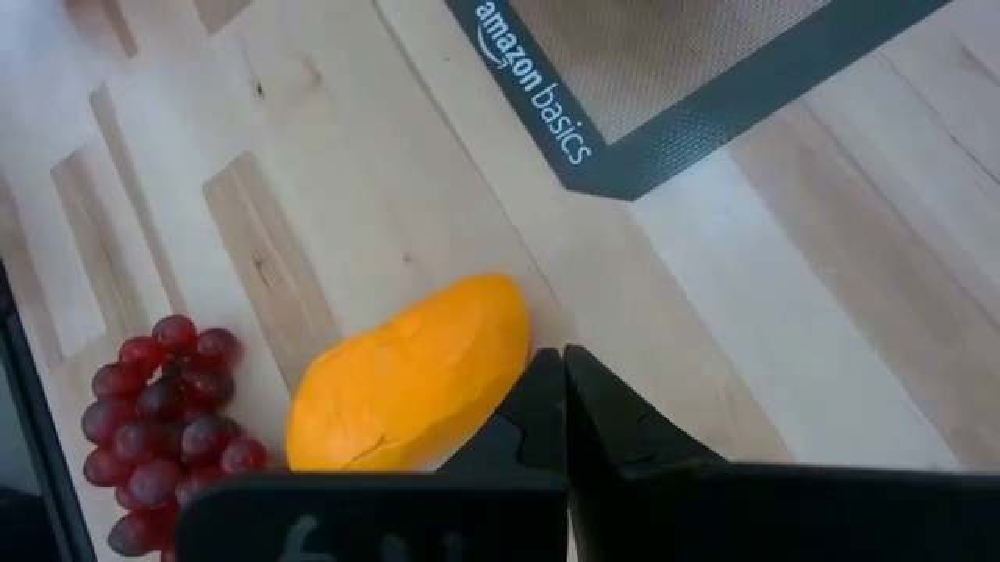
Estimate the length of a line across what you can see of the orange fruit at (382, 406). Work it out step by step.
Real span ≈ 10.2 cm
Edge pixels: (288, 458), (528, 327)
Apparent span = √((528 − 288)² + (458 − 327)²) = 273 px
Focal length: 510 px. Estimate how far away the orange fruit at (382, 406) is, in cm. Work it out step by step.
Depth = focal length × real span / apparent span = 510 × 10.2 / 273 = 19.1 cm
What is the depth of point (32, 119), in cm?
30.7
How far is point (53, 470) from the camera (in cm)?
27.1
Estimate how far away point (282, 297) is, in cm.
24.5
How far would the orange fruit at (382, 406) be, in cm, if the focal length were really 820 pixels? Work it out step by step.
Depth = focal length × real span / apparent span = 820 × 10.2 / 273 = 30.6 cm
